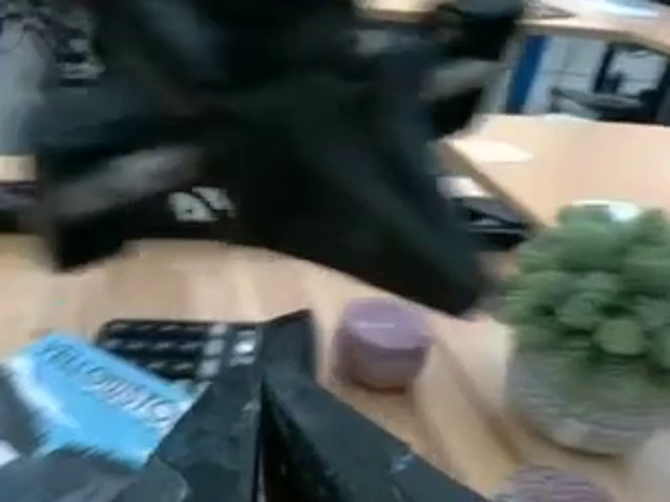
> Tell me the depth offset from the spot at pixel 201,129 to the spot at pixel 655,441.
11.1 inches
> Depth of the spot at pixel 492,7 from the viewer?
9.9 inches
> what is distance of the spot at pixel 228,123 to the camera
7.8 inches
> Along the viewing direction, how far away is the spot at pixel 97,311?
19.3 inches
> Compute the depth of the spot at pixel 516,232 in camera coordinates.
27.8 inches
